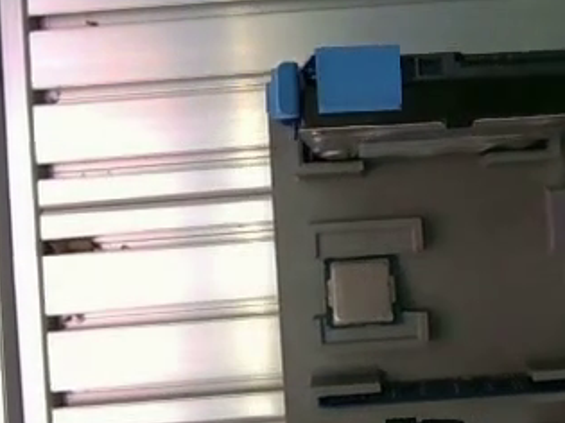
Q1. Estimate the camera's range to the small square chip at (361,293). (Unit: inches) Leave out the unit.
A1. 14.1

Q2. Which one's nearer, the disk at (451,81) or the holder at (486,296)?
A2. disk

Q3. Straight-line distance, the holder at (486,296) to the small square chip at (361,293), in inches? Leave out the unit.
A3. 2.6

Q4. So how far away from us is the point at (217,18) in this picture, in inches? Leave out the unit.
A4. 15.1

